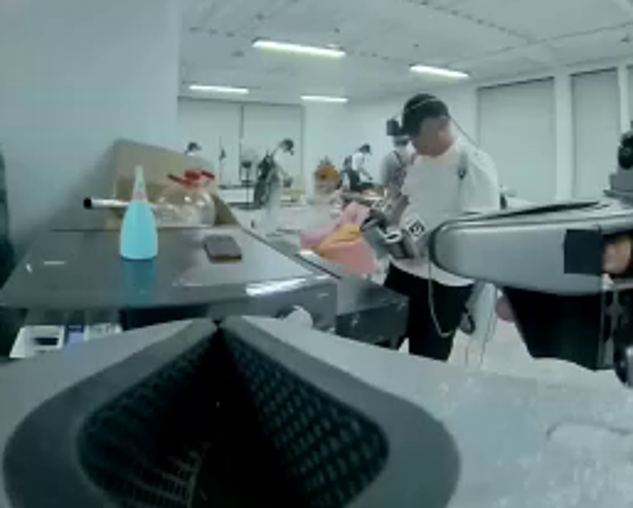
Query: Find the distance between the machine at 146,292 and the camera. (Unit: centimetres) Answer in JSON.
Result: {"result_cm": 60}
